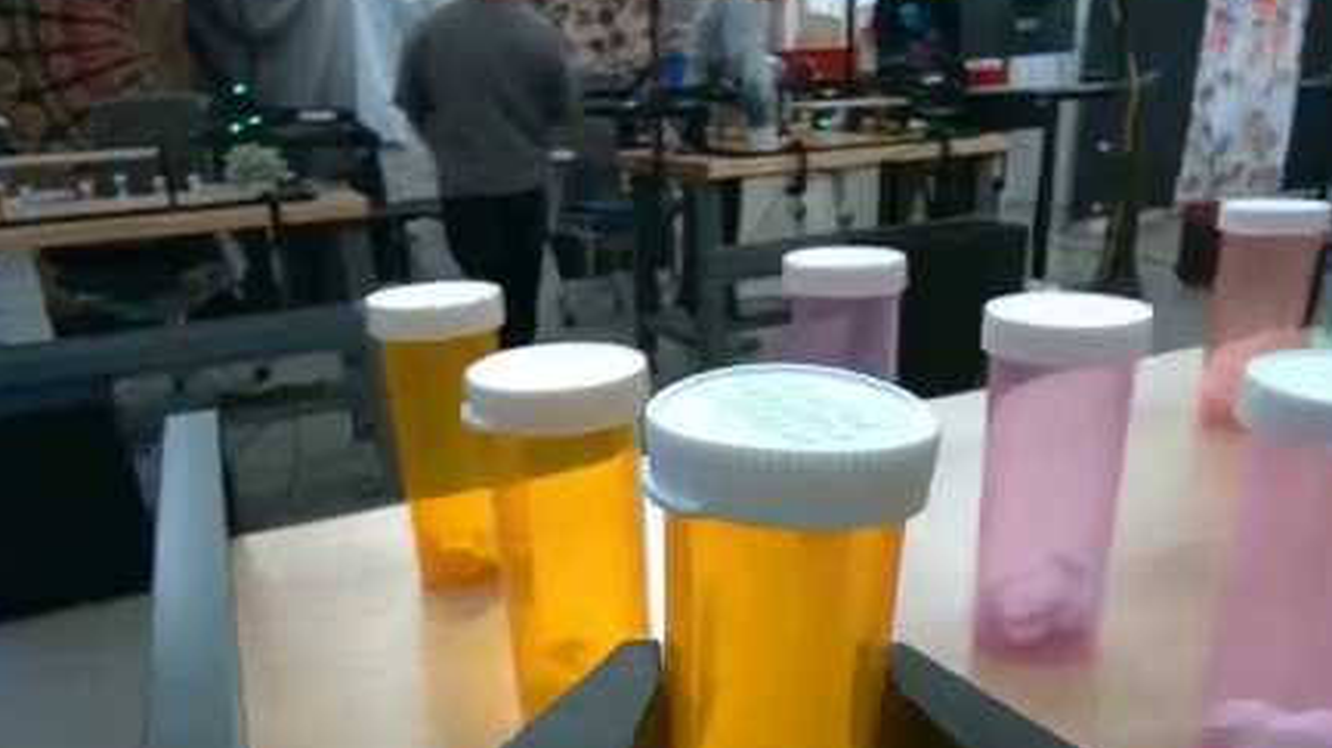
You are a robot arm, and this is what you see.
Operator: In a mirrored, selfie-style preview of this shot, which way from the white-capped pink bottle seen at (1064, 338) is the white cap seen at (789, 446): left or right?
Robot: right
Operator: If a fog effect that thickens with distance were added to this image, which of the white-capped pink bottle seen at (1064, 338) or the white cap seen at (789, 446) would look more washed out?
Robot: the white-capped pink bottle
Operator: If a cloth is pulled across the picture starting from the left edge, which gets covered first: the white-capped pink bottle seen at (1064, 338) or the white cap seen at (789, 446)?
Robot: the white cap
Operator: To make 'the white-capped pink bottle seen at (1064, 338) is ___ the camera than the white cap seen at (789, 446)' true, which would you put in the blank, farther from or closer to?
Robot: farther from
